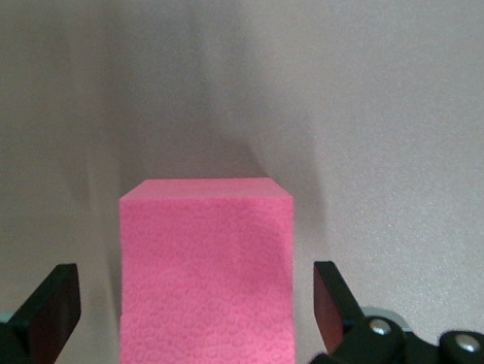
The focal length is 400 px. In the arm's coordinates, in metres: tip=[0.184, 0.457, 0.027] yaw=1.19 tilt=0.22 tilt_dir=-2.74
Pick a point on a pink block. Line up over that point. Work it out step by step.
Pink block: at (206, 244)
Where the gripper would land: (197, 268)
Error right in the image: about 0.010 m
Error up in the image: about 0.018 m
Image right, in the arm's axes = (cos(yaw), sin(yaw)) = (cos(1.19), sin(1.19)) = (0.372, 0.928)
Image up, in the arm's axes = (-sin(yaw), cos(yaw)) = (-0.928, 0.372)
Move = error right * image right + error up * image up = 0.010 * (0.372, 0.928) + 0.018 * (-0.928, 0.372) = (-0.013, 0.016) m
Target = tip + move = (0.184, 0.457) + (-0.013, 0.016) = (0.171, 0.473) m
Length of the move = sqrt((-0.013)^2 + 0.016^2) = 0.021 m
Lined up before the move (within 0.02 m)? 0.021 >= 0.02, so no
